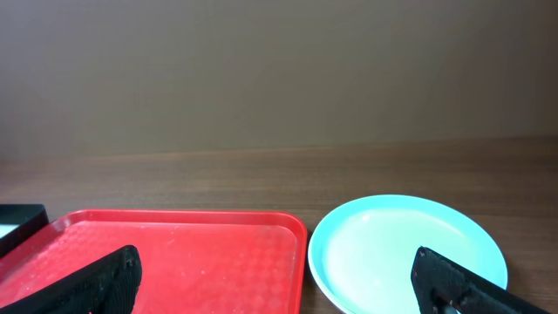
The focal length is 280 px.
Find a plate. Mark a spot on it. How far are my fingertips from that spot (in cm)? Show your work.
Where the fingertips would meet: pixel (275, 259), depth ≈ 9.5 cm
Plate: pixel (369, 235), depth ≈ 34.8 cm
Ahead = object depth - fingertip depth = 34.8 - 9.5 = 25.3 cm
Right of the fingertips ≈ 11.5 cm
Down from the fingertips ≈ 6.4 cm
Total distance = sqrt(ahead^2 + right^2 + down^2) = sqrt(25.3^2 + 11.5^2 + 6.4^2) = 28.5 cm
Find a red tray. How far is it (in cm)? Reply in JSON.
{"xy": [221, 257], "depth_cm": 34.9}
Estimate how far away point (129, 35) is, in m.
0.584
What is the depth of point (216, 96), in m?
0.615
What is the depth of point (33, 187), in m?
0.608
